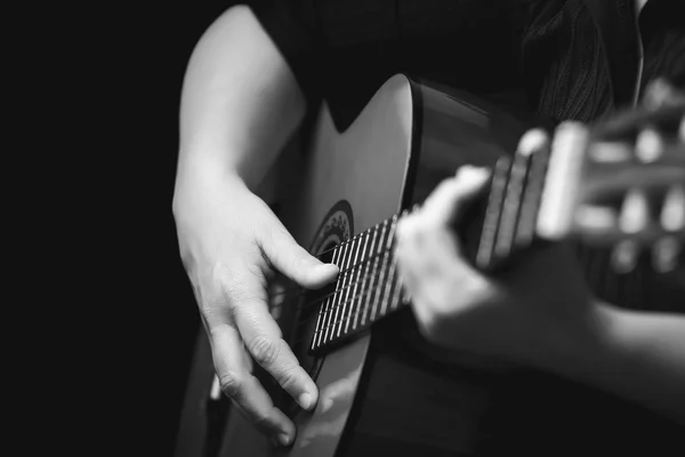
i need the depth for the fretboard
About 64.7 cm.
Figure out whether pixel (285, 291) or pixel (623, 200) is nearer the camera.
Pixel (623, 200).
please estimate depth for pixel (369, 31)
About 89.7 cm.
At what distance from the camera does pixel (435, 298) appear?
About 52.9 cm.
